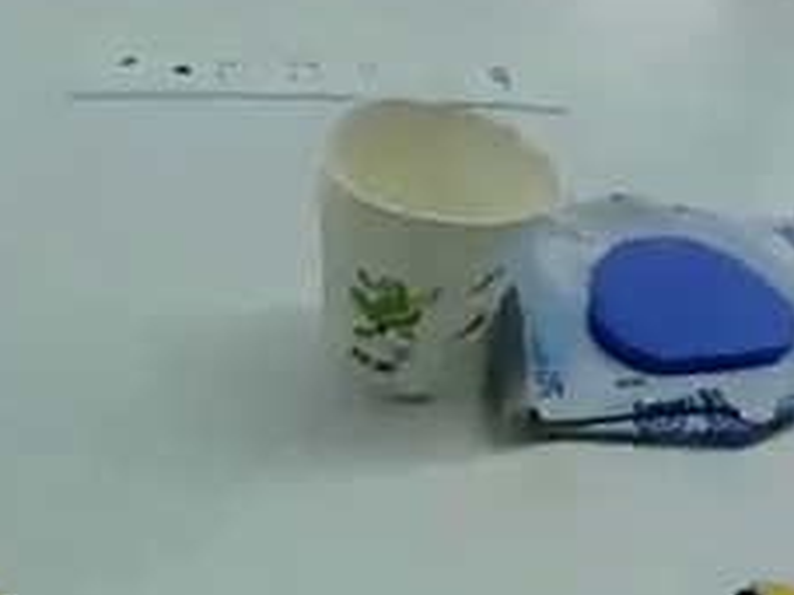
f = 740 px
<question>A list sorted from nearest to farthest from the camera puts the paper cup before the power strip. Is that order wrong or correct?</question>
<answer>correct</answer>
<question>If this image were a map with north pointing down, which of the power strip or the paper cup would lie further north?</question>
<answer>the paper cup</answer>
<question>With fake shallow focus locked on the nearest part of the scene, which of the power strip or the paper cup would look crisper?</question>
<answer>the paper cup</answer>
